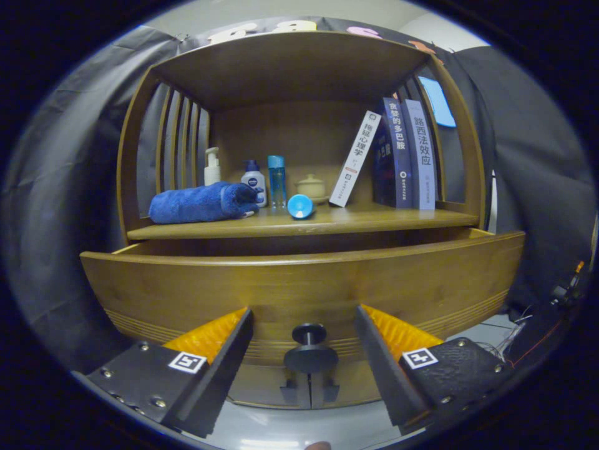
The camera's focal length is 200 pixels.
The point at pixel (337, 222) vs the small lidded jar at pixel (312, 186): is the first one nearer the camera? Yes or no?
yes
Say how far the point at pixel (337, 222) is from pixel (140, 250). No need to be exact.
about 28 centimetres
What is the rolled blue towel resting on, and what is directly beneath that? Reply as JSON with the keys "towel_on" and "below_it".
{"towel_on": "wooden shelf", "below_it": "open drawer"}
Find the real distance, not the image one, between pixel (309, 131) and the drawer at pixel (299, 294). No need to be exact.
about 53 centimetres
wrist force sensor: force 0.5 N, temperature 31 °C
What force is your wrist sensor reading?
0.5 N
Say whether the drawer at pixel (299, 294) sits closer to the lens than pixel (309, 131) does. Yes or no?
yes
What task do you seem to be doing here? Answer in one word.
Tidying
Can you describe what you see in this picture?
A two-jawed gripper faces a wooden cabinet with a partly open drawer, and on the shelf above it are a blue towel, some bottles, a small lidded pot and a few books.
